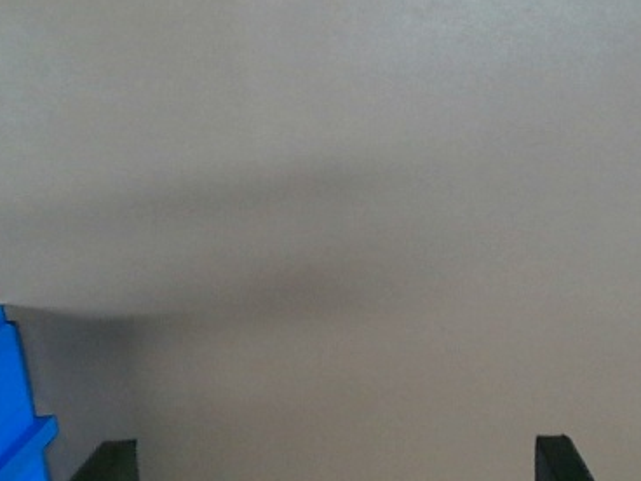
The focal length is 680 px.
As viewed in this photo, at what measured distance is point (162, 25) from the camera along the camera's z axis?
0.579 m

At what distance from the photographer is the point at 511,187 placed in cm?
58.0

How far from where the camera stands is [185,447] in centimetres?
67.3

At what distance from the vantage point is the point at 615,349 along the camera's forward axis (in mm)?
604

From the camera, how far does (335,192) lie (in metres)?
0.598

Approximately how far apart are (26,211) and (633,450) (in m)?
0.606

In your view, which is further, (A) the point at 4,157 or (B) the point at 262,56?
(A) the point at 4,157

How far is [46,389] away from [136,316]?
11.9 centimetres

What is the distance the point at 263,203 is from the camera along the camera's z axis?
60.7 centimetres

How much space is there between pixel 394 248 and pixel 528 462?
0.247 meters

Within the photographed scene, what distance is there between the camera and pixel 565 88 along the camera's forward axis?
0.555m

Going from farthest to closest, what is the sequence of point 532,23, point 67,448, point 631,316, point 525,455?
1. point 67,448
2. point 525,455
3. point 631,316
4. point 532,23

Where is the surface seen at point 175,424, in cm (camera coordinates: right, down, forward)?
(-13.7, 17.5, 66.8)

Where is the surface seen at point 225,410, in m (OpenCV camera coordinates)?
(-0.089, 0.161, 0.659)

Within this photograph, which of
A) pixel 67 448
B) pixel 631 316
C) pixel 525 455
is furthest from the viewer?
pixel 67 448

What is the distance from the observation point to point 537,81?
21.88 inches

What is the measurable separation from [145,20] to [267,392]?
0.353 m

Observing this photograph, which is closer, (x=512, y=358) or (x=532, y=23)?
(x=532, y=23)

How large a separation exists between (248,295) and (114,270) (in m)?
0.125

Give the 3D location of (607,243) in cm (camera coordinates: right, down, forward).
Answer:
(25.6, 0.3, 58.2)

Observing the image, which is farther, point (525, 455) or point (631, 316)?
point (525, 455)

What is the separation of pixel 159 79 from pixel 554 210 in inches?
14.33

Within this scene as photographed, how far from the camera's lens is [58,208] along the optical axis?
62.8 cm
